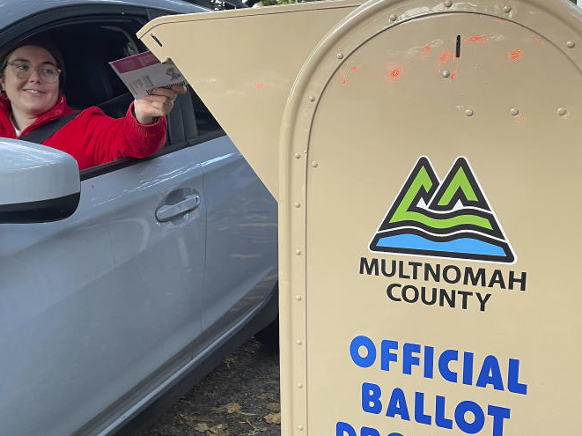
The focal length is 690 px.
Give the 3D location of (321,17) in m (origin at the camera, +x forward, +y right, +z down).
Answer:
(1.50, 0.06, -0.43)

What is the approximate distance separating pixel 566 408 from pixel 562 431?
0.05 metres

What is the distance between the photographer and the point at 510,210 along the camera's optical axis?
1347 mm

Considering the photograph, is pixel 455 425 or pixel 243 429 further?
pixel 243 429

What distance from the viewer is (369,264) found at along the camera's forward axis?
1496 millimetres

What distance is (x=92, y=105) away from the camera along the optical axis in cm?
289

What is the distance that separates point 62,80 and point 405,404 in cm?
181

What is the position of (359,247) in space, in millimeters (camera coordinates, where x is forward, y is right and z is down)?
(1495, 147, 63)

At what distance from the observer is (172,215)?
2.41 metres

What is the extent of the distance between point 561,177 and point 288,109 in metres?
0.56

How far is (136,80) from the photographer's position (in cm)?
199

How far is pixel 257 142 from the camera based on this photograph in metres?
1.65

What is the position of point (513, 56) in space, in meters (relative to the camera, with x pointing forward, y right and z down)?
(1.31, 0.41, -0.30)

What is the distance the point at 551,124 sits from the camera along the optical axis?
1297mm

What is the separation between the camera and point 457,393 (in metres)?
1.47

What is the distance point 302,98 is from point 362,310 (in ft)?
1.57

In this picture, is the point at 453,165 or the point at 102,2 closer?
the point at 453,165

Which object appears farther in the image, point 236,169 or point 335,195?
point 236,169

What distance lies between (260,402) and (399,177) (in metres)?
2.28

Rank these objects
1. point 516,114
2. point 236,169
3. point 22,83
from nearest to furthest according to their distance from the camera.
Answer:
point 516,114 → point 22,83 → point 236,169

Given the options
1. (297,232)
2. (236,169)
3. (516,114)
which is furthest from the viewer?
(236,169)

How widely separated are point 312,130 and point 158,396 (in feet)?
4.37

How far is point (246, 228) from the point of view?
2921mm
